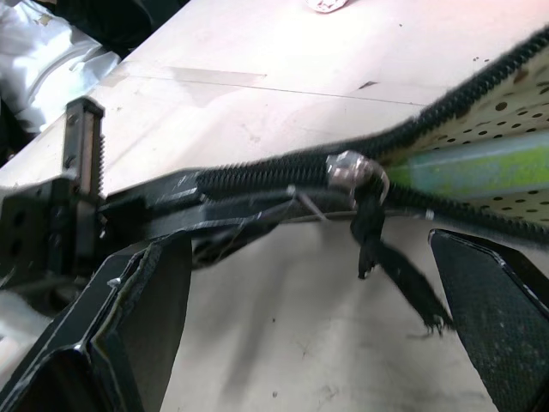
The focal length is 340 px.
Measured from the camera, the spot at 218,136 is 0.302 meters away.
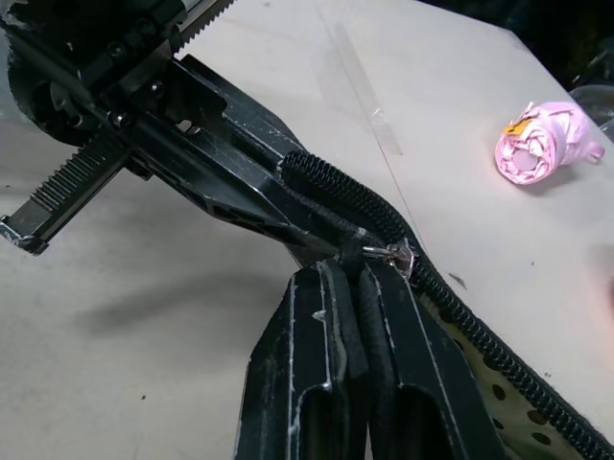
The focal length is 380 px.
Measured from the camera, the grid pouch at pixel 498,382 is 0.088 meters away.
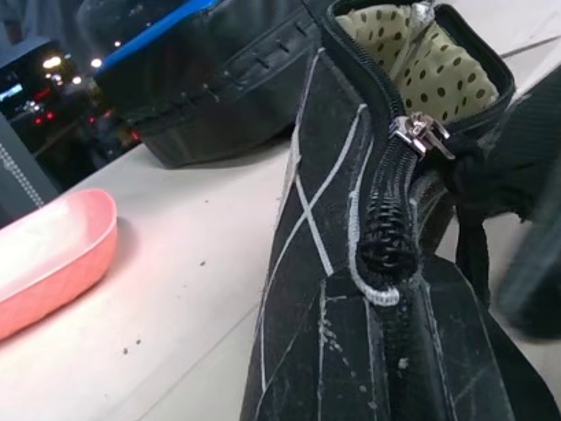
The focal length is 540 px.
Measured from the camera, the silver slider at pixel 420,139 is 0.105 meters away.
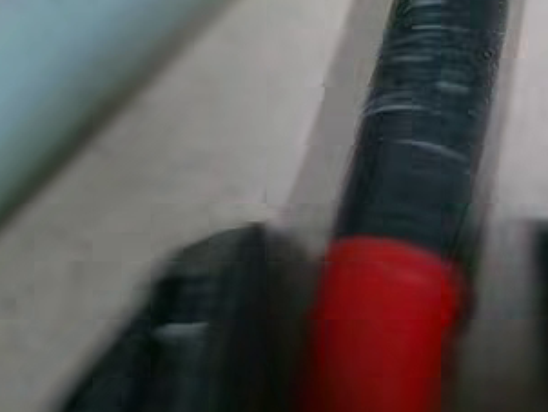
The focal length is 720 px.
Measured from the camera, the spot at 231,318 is 0.080 meters away.
